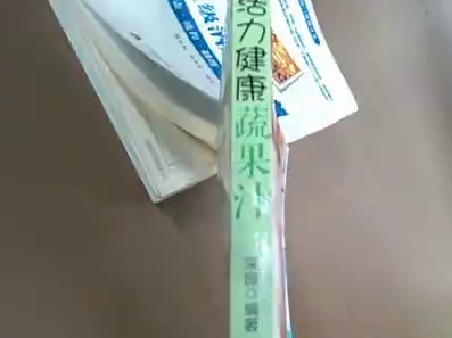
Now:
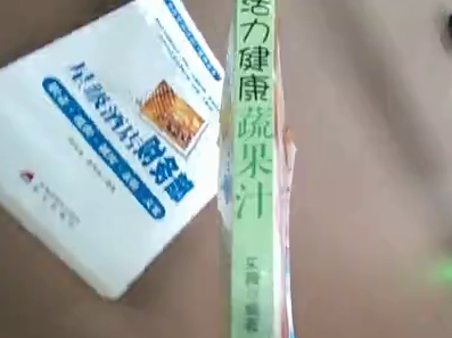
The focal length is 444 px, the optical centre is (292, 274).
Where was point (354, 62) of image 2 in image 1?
[442, 89]
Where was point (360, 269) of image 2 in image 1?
[402, 283]
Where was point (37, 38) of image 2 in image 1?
out of view
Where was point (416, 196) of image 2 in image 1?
out of view
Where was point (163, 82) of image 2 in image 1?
hidden
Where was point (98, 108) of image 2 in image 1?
[205, 24]
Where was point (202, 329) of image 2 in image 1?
hidden
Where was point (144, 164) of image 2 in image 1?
hidden
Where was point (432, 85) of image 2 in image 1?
out of view
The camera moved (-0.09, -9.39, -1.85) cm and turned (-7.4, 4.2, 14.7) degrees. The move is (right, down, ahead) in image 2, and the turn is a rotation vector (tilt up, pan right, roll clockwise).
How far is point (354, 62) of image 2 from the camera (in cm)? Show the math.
Match in image 1: (442, 89)
Lens distortion: small
Without the rotation = (442, 89) rotated by (7.4, -4.2, -14.7) degrees = (354, -8)
Disparity in y = -8 - 62 = -70 px
Pixels from centre = -8 - 274 = -282 px
Depth = (focal length * move down - pixels from centre * move ahead) / disparity = (444 * (-9.39) - (-282) * (-1.85)) / (-70) = (-4169.16 - 521.7) / (-70) = -4690.86 / (-70) = 67.0 cm
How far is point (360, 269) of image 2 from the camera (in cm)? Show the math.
Match in image 1: (402, 283)
Lens distortion: small
Without the rotation = (402, 283) rotated by (7.4, -4.2, -14.7) degrees = (361, 202)
Disparity in y = 202 - 269 = -67 px
Pixels from centre = 202 - 274 = -72 px
Depth = (focal length * move down - pixels from centre * move ahead) / disparity = (444 * (-9.39) - (-72) * (-1.85)) / (-67) = (-4169.16 - 133.2) / (-67) = -4302.36 / (-67) = 64.2 cm
